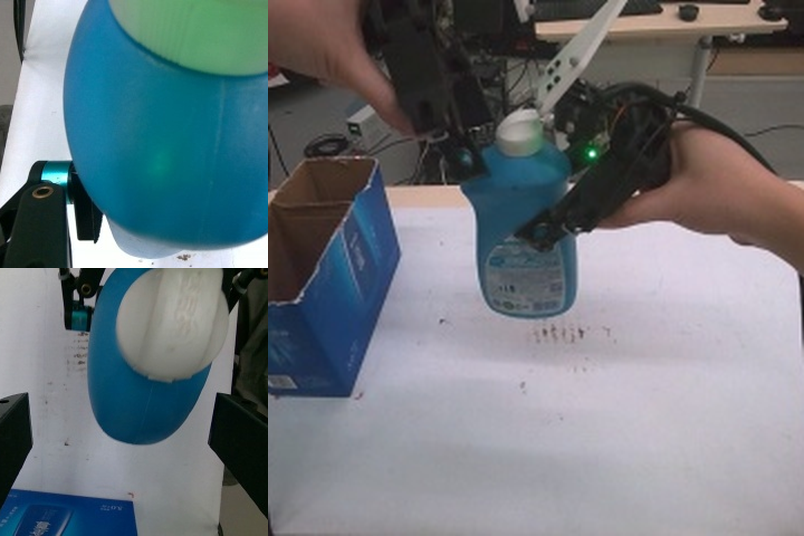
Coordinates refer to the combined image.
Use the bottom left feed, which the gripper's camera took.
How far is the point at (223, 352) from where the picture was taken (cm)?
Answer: 40 centimeters.
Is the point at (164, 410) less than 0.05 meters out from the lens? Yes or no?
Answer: No.
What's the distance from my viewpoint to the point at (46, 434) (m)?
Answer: 0.39 meters.
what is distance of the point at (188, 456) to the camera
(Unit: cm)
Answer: 41 centimeters.
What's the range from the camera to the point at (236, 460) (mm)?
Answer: 97 millimeters.
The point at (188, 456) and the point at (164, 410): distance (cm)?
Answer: 33 centimeters.
